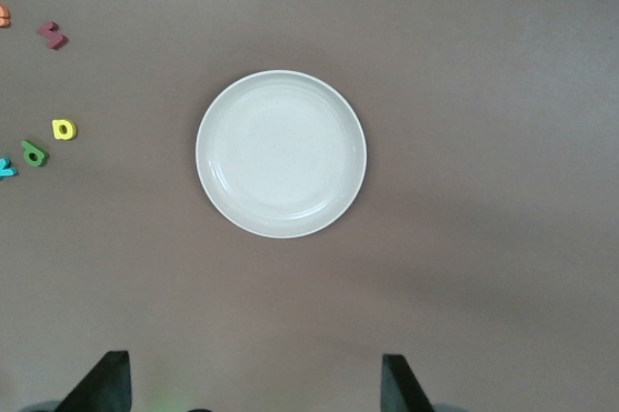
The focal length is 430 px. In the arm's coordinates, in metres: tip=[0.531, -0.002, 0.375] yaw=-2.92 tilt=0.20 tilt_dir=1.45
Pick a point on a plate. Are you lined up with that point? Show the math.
Plate: at (281, 149)
Going straight down, the gripper lands at: (297, 163)
Gap right in the image ≈ -0.019 m
Gap up in the image ≈ 0.017 m
Image right, in the arm's axes = (cos(yaw), sin(yaw)) = (cos(-2.92), sin(-2.92)) = (-0.976, -0.220)
Image up, in the arm's axes = (-sin(yaw), cos(yaw)) = (0.220, -0.976)
Move = gap right * image right + gap up * image up = -0.019 * (-0.976, -0.220) + 0.017 * (0.220, -0.976) = (0.022, -0.012) m
New position = tip + move = (0.531, -0.002) + (0.022, -0.012) = (0.553, -0.014) m
Distance to move = sqrt(0.022^2 + (-0.012)^2) = 0.025 m
Lined up (within 0.02 m)? 0.025 >= 0.02, so no
